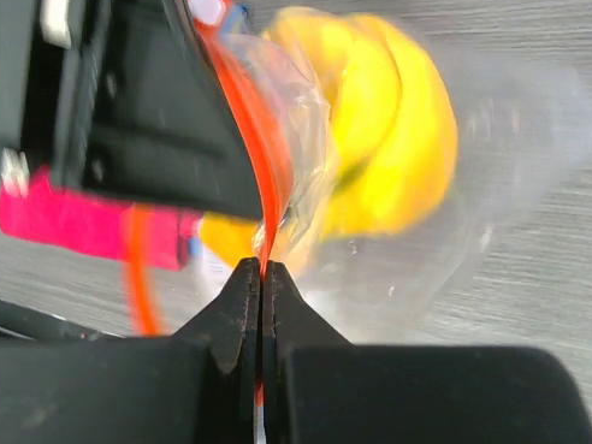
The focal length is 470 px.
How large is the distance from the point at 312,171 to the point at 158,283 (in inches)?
11.36

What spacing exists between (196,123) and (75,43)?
1.80 inches

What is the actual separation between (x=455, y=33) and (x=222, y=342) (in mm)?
325

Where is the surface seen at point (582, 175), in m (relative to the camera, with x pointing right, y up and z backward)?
(0.184, 0.030, -0.309)

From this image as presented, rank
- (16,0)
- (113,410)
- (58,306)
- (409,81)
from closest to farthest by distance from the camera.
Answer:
1. (113,410)
2. (16,0)
3. (409,81)
4. (58,306)

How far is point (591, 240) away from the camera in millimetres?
307

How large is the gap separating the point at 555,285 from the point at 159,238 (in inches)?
11.42

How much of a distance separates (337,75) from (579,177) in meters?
0.202

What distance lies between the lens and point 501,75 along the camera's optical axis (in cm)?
32.6

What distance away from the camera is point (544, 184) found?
0.316 m

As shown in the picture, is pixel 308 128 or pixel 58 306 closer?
pixel 308 128

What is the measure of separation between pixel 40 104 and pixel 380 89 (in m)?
0.129

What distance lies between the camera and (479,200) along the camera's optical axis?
1.085 feet

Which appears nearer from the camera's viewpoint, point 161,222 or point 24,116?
point 24,116

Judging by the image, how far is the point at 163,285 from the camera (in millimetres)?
425

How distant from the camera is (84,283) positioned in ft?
1.514

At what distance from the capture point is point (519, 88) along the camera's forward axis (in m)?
0.322

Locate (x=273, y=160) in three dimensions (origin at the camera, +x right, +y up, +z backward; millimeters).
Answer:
(-8, 21, -160)

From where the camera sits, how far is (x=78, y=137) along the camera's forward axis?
0.146 meters

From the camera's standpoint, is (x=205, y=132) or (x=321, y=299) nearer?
(x=205, y=132)

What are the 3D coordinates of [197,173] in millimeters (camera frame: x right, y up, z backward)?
(-36, 18, -170)

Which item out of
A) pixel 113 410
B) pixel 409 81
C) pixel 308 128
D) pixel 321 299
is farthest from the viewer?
pixel 321 299

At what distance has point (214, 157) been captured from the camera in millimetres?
168
